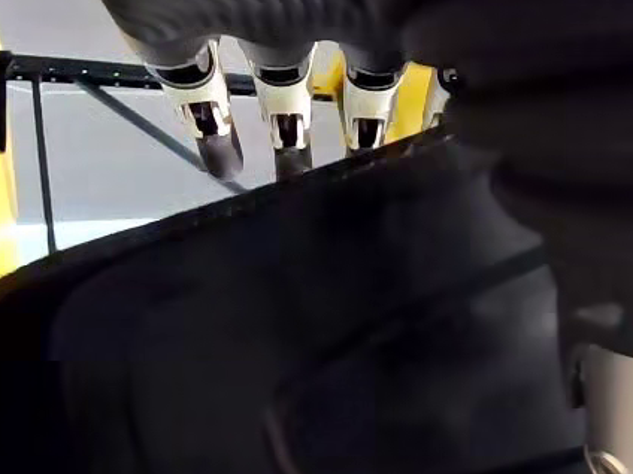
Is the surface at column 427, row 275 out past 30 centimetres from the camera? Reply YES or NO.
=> NO
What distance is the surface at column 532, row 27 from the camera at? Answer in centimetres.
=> ~5.1 centimetres
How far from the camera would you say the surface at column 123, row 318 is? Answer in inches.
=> ~5.7 inches
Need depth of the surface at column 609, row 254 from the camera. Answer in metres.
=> ~0.058 metres
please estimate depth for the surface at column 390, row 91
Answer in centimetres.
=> ~12.6 centimetres
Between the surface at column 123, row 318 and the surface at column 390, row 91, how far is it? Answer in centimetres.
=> ~10.2 centimetres
